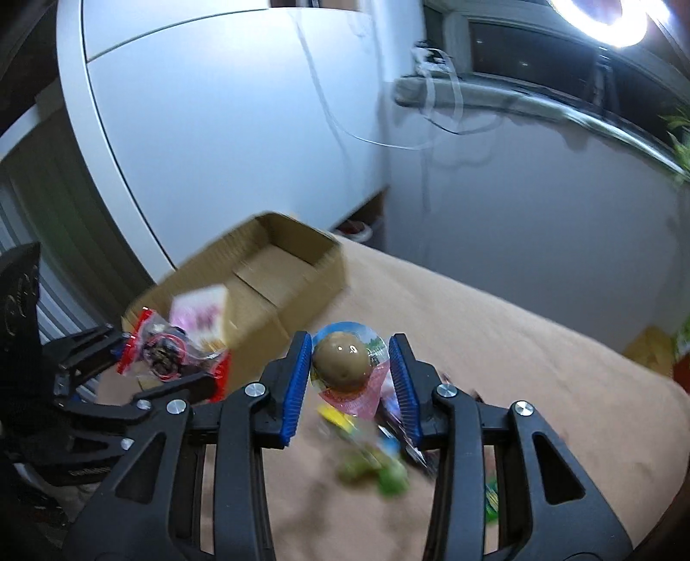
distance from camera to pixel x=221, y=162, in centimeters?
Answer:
35 cm
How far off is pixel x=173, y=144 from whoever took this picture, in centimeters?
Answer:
28 cm
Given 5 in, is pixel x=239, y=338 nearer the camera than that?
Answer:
No
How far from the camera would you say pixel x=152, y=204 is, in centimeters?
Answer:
29 cm
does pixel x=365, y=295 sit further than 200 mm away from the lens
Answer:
Yes
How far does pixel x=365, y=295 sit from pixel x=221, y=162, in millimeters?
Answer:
298 mm
